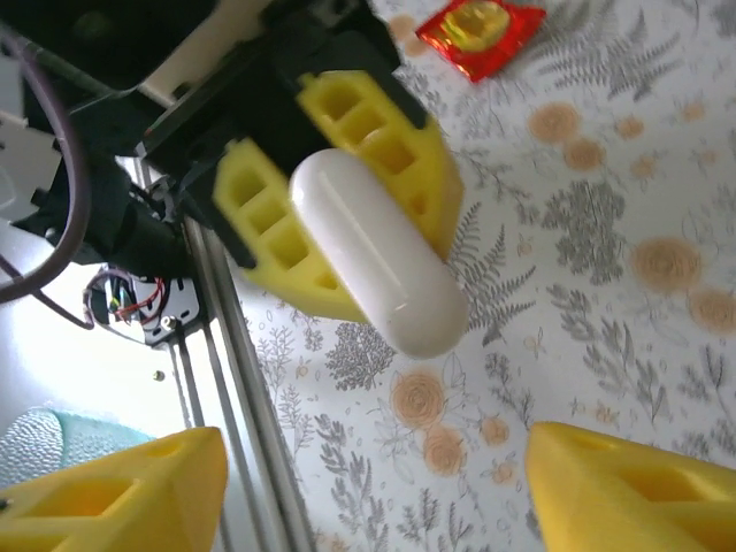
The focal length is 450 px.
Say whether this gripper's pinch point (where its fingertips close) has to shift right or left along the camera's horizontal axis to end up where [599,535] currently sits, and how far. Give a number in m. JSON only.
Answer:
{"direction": "right", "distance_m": 0.032}

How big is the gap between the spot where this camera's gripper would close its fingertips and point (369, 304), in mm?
31

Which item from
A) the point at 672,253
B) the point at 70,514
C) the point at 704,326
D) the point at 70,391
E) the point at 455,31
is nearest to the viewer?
the point at 70,514

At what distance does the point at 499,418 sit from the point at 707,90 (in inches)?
11.54

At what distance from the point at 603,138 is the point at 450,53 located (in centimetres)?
16.7

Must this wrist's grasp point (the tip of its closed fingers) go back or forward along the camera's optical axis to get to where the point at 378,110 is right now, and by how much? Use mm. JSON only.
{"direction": "forward", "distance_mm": 31}

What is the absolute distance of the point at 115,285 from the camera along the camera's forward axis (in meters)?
0.487

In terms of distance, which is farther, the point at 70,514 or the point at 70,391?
the point at 70,391

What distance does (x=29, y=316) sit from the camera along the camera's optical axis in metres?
0.530

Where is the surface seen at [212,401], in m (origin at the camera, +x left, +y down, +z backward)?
(0.141, 0.112, -0.396)

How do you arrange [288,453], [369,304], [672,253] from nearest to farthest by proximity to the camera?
1. [369,304]
2. [672,253]
3. [288,453]

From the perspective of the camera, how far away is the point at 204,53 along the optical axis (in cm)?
14.4

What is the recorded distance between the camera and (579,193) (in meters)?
0.345

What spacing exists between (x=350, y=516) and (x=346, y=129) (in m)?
0.287

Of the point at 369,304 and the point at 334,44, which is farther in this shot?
the point at 334,44

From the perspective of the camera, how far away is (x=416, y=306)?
0.099m

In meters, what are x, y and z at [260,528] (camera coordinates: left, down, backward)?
(0.084, 0.191, -0.336)

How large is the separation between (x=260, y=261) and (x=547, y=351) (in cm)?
24.7

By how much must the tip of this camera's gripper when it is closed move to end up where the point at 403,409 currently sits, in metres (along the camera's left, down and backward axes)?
(-0.022, 0.064, -0.239)

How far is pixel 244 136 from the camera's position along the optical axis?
0.434ft

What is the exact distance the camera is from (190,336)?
1.419 feet

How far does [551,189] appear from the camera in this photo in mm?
354

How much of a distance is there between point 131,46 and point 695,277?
0.336 meters

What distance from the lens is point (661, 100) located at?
34.7cm

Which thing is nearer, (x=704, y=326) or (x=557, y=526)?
(x=557, y=526)

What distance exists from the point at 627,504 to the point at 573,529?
0.015 m

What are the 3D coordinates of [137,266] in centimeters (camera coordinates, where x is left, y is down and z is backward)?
(22.6, -0.9, -43.1)
